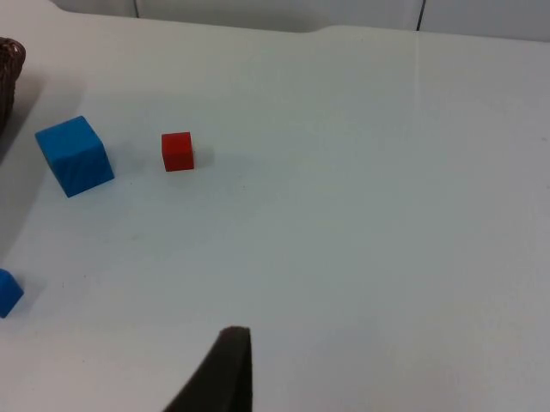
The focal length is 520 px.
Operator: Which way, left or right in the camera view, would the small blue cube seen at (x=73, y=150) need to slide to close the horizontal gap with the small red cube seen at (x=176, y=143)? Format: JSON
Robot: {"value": "right"}
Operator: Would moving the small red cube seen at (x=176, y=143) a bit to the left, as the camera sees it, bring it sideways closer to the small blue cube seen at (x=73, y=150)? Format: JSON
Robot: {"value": "yes"}
